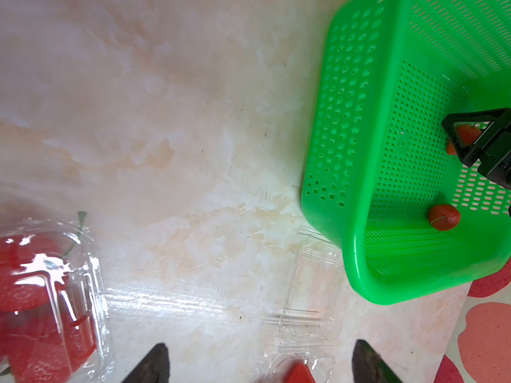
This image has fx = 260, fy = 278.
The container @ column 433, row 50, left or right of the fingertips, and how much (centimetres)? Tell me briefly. It comes to 20 cm to the right.
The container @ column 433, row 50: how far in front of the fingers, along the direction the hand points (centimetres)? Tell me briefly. 27 cm forward.
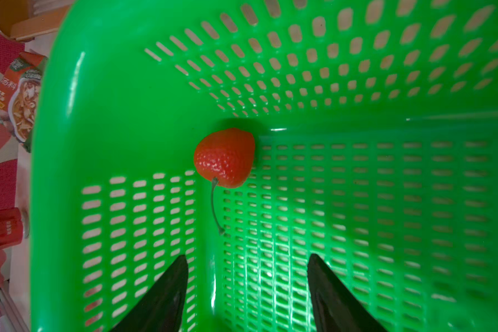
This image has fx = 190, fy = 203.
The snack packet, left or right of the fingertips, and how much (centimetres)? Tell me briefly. It comes to 32 cm to the left.
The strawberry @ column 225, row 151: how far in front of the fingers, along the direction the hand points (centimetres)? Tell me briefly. 4 cm forward.
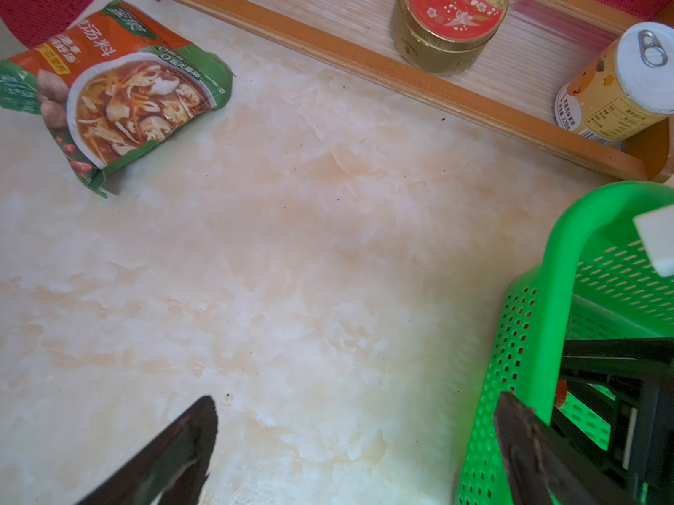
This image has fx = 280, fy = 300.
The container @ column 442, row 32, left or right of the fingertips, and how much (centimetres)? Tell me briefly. It comes to 8 cm to the right.
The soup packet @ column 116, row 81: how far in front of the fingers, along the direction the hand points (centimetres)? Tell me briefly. 19 cm forward.
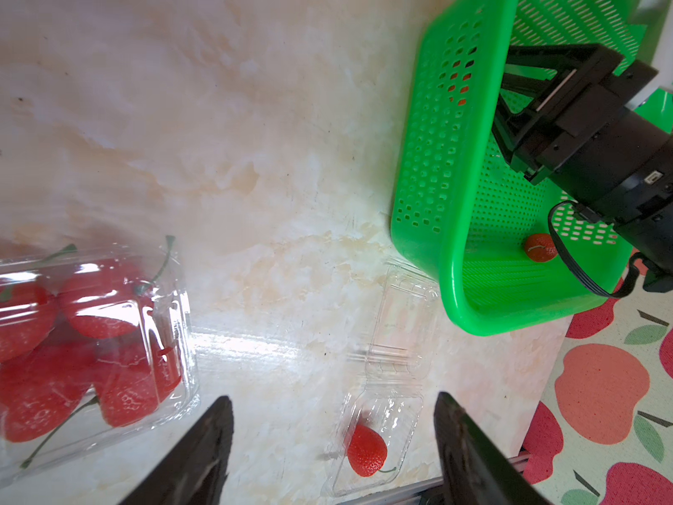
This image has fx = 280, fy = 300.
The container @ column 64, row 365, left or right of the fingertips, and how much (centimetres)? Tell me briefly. It comes to 12 cm to the left.
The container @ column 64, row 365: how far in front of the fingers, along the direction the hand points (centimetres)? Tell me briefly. 3 cm forward.
